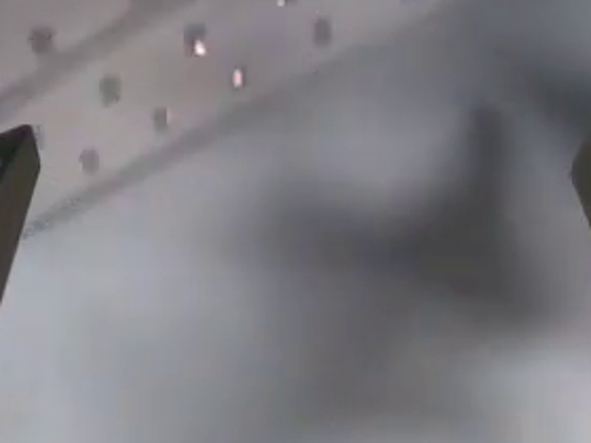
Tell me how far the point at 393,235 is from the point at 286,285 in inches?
1.21

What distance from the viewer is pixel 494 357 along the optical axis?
160mm

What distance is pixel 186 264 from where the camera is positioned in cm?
19.0

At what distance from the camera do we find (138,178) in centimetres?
20.0

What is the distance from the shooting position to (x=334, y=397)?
0.17 m

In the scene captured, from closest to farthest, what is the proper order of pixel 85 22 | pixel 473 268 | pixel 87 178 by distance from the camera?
1. pixel 85 22
2. pixel 473 268
3. pixel 87 178

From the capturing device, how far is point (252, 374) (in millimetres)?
177

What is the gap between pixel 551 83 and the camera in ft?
0.55

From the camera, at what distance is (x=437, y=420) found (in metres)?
0.16

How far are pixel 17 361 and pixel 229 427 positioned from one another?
0.237 ft

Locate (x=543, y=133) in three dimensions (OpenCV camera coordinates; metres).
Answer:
(0.058, -0.021, 0.165)

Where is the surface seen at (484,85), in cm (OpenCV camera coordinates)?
(4.7, -3.4, 17.2)

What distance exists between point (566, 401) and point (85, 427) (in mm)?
125

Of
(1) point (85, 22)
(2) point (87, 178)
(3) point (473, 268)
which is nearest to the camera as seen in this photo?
(1) point (85, 22)

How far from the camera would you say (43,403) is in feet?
0.65

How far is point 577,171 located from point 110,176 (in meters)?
0.13

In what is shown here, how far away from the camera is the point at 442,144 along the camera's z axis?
0.566 ft

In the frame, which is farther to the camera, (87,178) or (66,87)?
(87,178)

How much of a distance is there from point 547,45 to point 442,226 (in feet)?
0.17

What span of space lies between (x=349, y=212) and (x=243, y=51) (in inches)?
1.92

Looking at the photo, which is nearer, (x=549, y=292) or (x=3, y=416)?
(x=549, y=292)

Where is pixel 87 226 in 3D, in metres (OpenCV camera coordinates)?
(-0.063, 0.001, 0.203)
